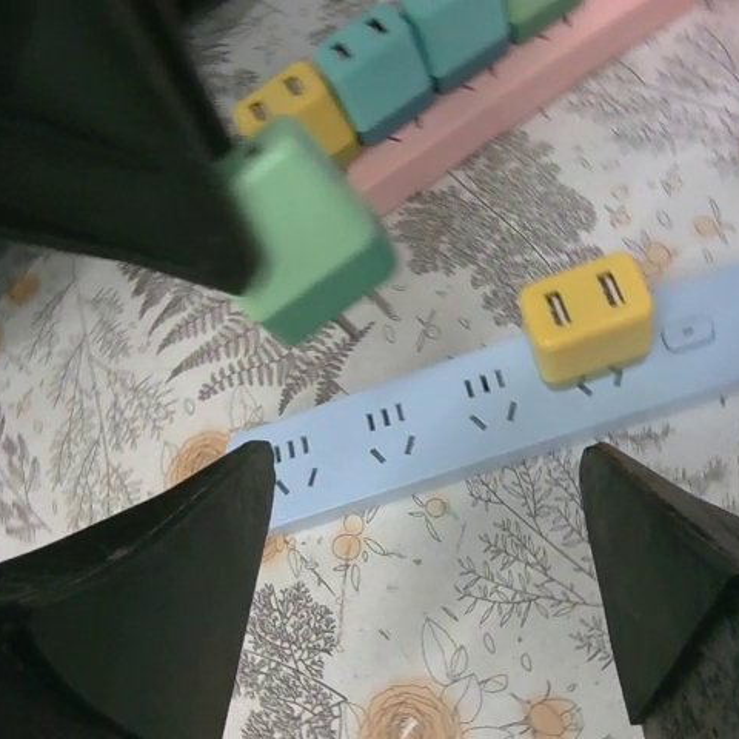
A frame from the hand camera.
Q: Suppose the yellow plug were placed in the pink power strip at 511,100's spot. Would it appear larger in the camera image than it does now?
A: no
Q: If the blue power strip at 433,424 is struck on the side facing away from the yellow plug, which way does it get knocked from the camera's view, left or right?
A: right
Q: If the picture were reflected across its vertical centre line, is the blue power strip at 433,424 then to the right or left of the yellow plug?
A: right
